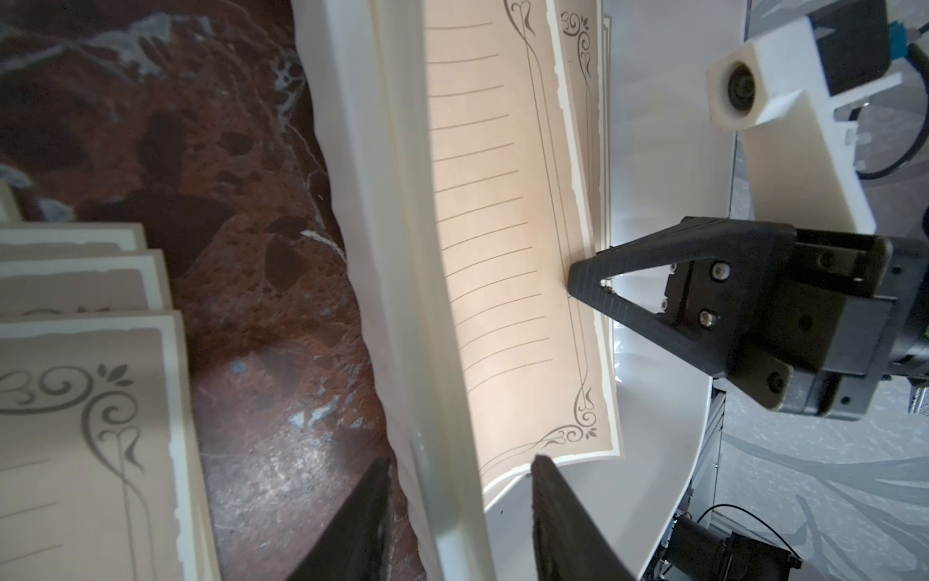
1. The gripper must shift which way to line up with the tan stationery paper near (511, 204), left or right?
Right
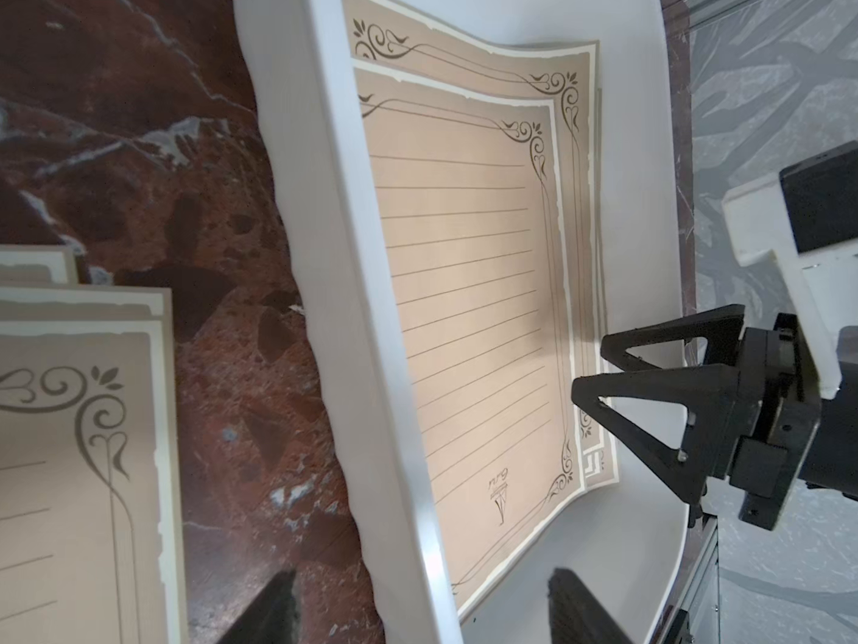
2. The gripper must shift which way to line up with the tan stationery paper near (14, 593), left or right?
Left
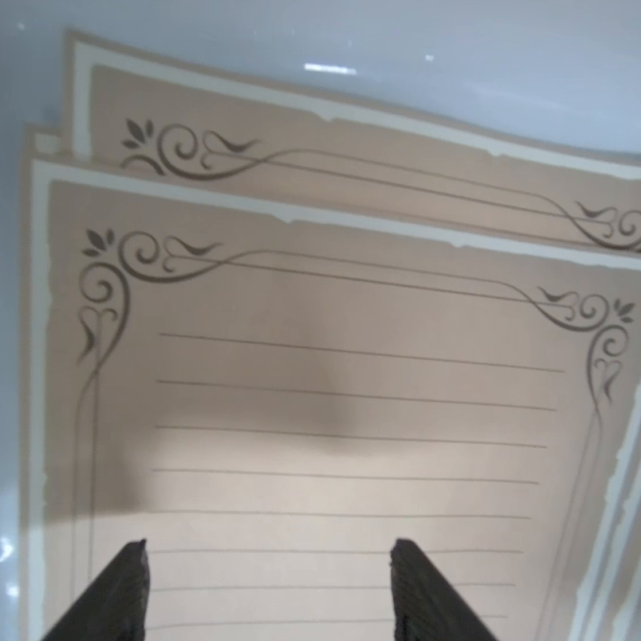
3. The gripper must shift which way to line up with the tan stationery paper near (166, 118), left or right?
Left
